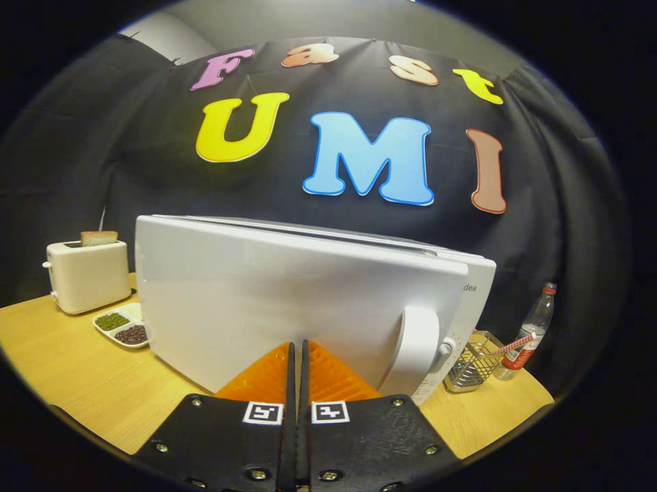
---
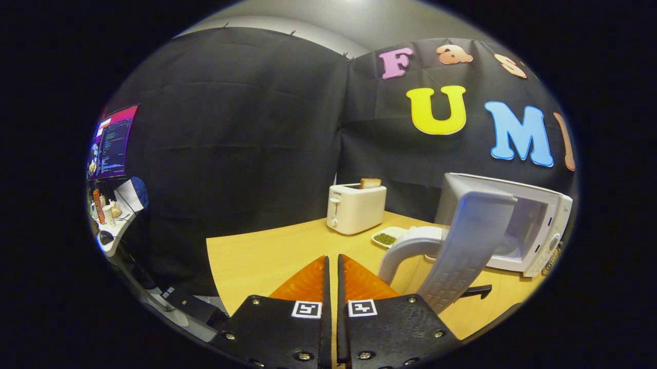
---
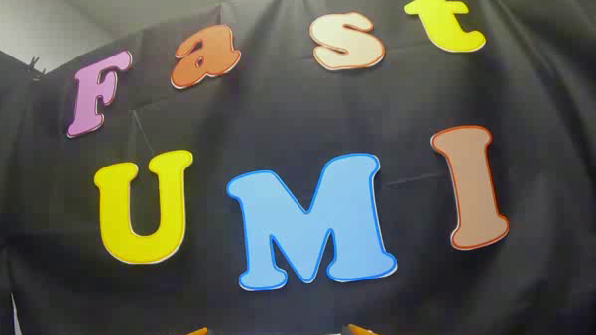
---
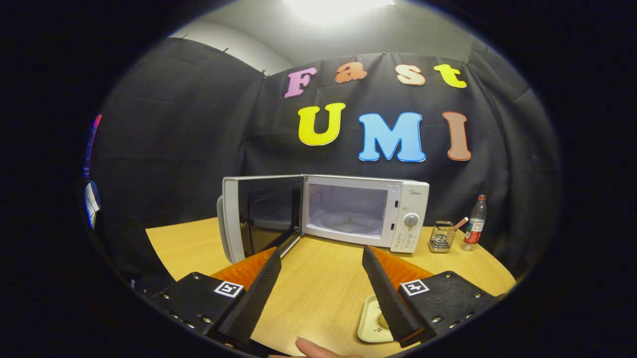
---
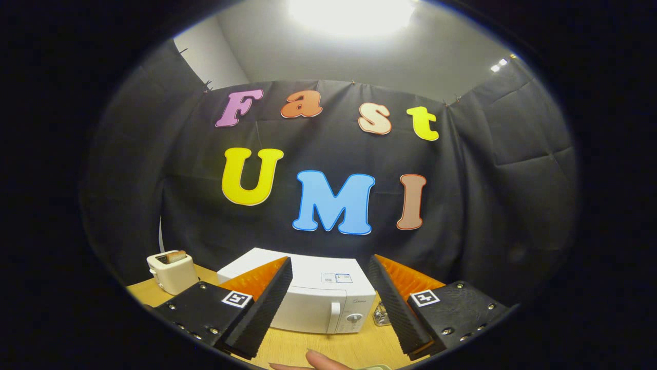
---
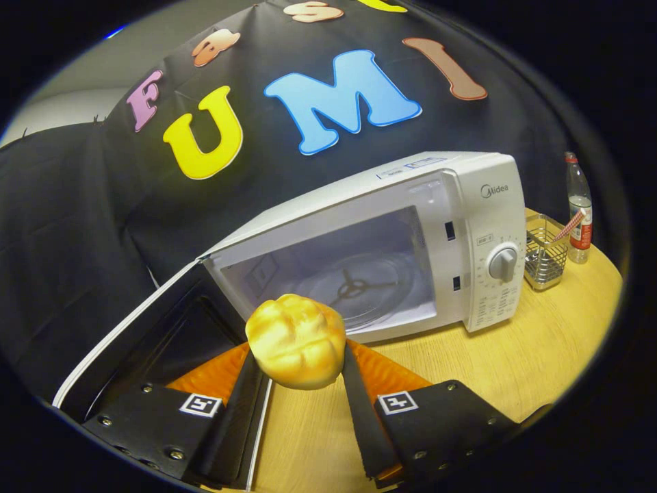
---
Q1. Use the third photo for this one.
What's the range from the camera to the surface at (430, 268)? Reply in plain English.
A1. About 58.7 centimeters from the camera.

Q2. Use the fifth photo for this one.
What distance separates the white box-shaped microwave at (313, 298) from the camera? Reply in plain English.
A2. 30.6 centimeters, roughly.

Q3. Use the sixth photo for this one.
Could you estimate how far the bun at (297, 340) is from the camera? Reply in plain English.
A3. I'd estimate 11.2 centimeters.

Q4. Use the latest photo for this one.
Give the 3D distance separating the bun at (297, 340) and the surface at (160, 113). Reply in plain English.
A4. ~94.1 centimeters

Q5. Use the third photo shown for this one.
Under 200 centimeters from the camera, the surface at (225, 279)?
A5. yes

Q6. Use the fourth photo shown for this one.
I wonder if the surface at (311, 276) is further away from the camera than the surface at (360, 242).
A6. no

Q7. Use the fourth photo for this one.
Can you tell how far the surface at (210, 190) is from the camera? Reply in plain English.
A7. I'd say 86.8 centimeters.

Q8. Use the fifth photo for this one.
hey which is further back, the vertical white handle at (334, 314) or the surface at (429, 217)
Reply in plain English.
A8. The surface at (429, 217).

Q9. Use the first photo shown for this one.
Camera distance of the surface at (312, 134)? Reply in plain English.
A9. Approximately 53.2 centimeters.

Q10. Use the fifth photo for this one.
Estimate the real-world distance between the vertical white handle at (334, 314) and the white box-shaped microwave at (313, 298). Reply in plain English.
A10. About 6.8 centimeters.

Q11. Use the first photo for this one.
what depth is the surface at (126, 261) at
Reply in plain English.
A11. 38.3 centimeters or so.

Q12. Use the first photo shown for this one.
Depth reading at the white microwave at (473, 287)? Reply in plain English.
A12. Looks like 17.1 centimeters.

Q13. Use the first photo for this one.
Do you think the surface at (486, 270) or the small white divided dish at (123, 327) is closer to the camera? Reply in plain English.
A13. The surface at (486, 270), by the look of it.

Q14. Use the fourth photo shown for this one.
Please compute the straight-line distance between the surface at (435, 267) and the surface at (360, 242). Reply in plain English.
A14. Around 26.0 centimeters, point to point.

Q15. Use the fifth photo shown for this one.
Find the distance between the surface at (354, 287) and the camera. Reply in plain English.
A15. Depth: 35.1 centimeters.

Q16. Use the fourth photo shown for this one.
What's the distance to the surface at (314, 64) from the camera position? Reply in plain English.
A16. It's roughly 93.1 centimeters from the lens.

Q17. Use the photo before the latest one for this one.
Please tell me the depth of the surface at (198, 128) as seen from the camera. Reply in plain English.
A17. Looks like 69.7 centimeters.

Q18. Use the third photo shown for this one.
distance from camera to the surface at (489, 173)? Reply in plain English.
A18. Approximately 62.4 centimeters.

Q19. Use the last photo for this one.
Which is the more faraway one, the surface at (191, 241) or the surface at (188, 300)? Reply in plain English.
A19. Looks like the surface at (191, 241).

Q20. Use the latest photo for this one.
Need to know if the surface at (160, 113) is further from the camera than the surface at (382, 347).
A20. yes

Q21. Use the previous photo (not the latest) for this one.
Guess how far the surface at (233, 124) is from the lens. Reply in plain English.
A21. I'd estimate 73.0 centimeters.

